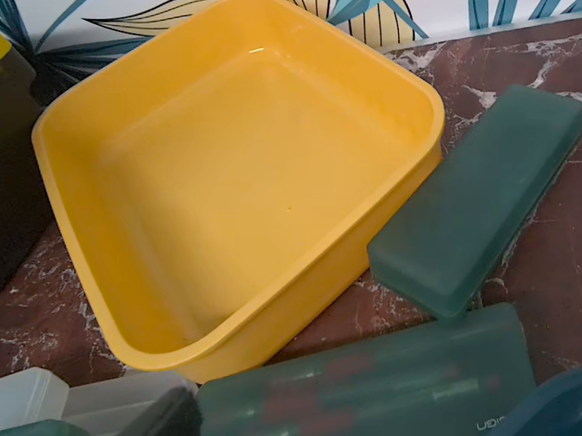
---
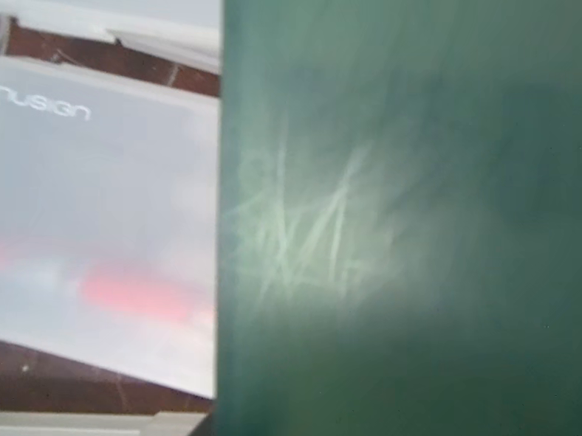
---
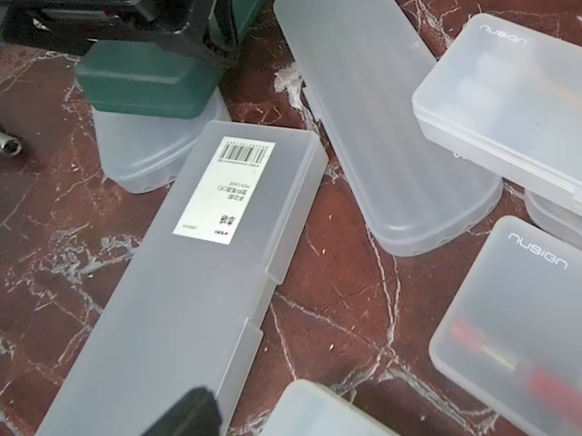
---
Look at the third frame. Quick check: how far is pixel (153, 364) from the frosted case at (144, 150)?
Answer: Roughly 126 mm.
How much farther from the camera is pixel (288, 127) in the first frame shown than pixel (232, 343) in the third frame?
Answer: 254 mm.
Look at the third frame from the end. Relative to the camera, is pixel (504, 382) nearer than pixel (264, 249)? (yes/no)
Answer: Yes.
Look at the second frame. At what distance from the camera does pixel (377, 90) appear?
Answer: Roughly 61 mm.
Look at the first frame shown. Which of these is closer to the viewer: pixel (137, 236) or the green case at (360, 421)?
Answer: The green case at (360, 421).
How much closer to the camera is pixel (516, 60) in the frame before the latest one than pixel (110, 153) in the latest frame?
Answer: 284 mm.
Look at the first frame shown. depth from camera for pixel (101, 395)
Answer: Roughly 393 mm.
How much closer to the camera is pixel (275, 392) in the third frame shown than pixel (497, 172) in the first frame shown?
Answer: 69 mm.
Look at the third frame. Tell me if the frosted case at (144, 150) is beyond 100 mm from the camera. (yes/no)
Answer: Yes.
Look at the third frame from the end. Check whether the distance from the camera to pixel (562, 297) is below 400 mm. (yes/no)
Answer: Yes.
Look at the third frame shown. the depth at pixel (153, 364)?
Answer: Roughly 252 mm.
